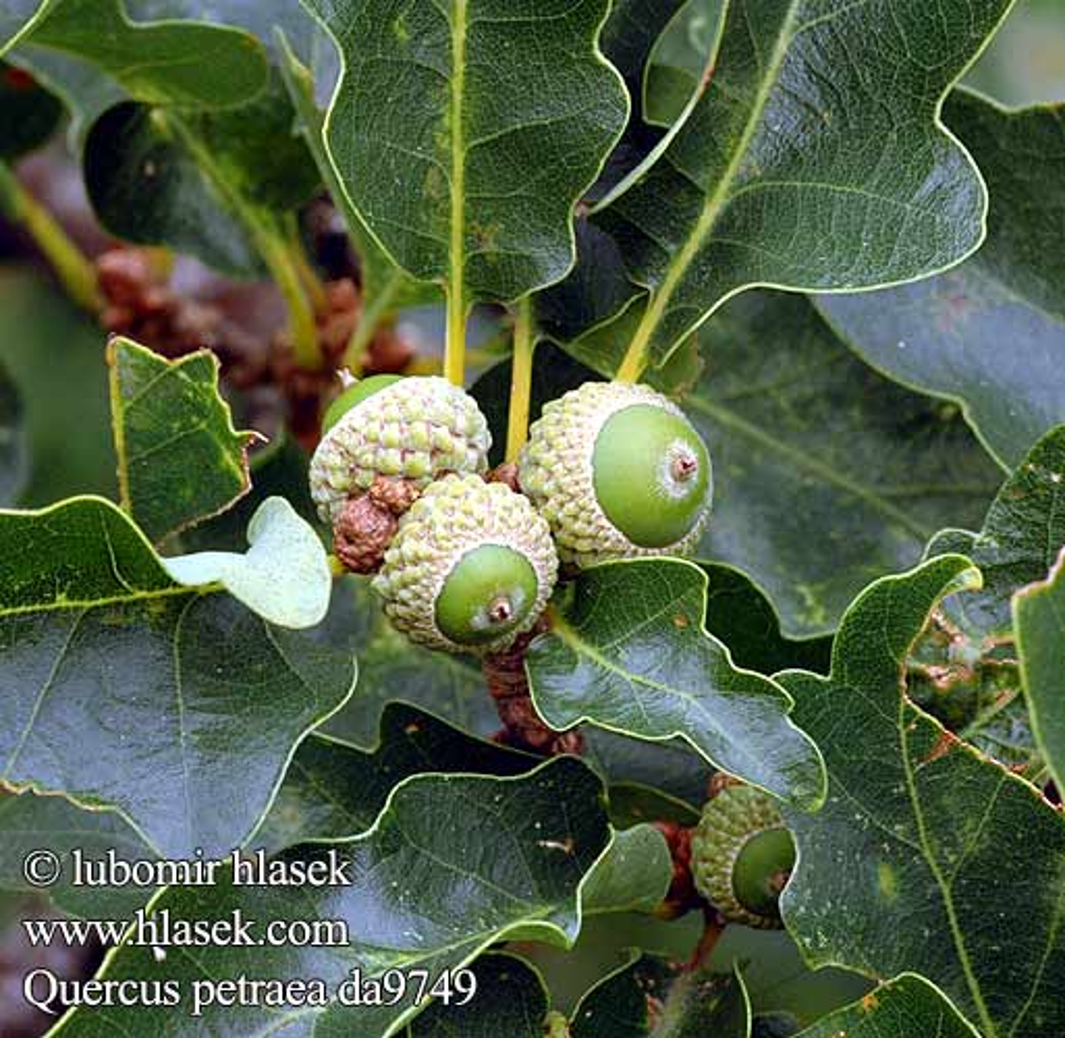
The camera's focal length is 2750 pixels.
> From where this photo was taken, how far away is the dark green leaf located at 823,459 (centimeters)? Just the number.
27.1
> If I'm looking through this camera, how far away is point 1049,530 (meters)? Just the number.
0.220
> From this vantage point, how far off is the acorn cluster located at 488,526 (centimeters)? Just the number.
21.3
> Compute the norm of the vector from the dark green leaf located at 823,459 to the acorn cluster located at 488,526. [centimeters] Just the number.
6.6
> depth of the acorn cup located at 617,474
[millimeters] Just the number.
215
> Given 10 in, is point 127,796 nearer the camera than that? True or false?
True.
